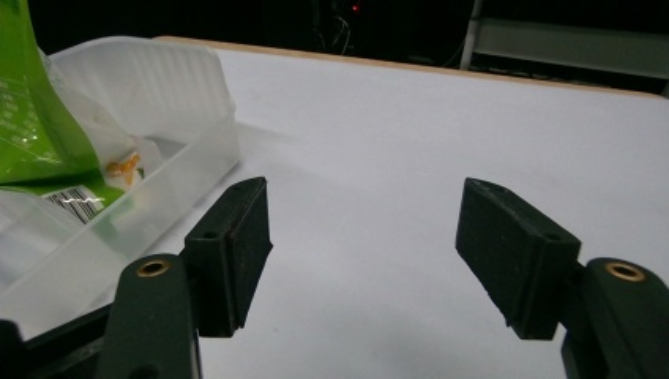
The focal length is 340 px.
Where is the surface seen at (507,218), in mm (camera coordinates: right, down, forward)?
(39, 7, 78)

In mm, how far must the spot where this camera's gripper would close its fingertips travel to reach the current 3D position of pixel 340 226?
129

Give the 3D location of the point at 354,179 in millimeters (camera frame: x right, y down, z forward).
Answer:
(16, -8, 277)

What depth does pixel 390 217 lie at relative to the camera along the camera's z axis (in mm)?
244

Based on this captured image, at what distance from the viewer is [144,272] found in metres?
0.07

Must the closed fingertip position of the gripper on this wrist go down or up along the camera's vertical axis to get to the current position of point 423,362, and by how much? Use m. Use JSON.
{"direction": "down", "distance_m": 0.080}

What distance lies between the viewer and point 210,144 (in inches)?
10.04

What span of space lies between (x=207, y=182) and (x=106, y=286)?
0.10m

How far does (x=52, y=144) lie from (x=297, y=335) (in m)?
0.18

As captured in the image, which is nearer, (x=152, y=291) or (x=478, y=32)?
(x=152, y=291)

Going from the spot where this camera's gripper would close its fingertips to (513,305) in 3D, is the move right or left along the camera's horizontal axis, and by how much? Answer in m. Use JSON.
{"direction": "right", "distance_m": 0.030}

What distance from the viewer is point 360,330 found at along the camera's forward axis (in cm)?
18.4

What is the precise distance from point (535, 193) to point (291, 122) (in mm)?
226

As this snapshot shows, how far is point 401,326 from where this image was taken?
185 millimetres

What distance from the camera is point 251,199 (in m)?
0.09

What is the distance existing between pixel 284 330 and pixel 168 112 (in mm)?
241

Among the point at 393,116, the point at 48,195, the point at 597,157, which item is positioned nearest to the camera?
the point at 48,195

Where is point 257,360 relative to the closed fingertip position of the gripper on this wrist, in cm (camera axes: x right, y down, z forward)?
(-4.8, 8.1, 6.2)

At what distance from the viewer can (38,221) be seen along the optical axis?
255 mm

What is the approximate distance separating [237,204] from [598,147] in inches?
12.83

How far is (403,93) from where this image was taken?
382mm

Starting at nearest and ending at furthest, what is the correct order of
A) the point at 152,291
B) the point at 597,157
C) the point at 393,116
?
the point at 152,291 → the point at 597,157 → the point at 393,116

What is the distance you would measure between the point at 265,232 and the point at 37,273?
15.4 cm

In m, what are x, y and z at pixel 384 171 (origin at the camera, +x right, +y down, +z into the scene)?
(0.041, -0.015, 0.282)

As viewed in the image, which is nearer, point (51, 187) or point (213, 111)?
point (51, 187)

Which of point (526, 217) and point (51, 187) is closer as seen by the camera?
point (526, 217)

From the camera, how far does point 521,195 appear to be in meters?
0.25
